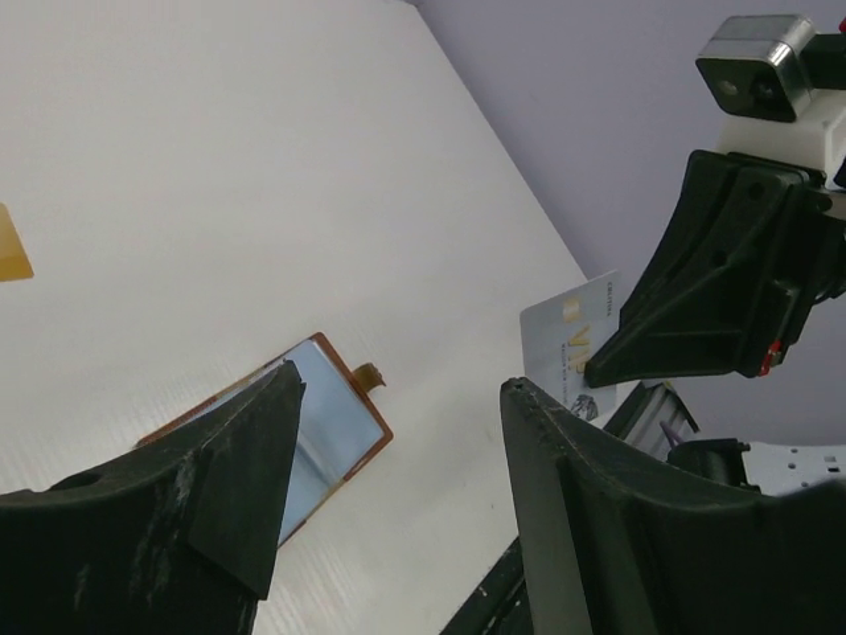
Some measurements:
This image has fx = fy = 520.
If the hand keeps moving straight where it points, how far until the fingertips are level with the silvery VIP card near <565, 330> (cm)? 6.7 cm more.
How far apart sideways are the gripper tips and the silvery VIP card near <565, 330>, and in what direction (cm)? 6.9 cm to the right, approximately.
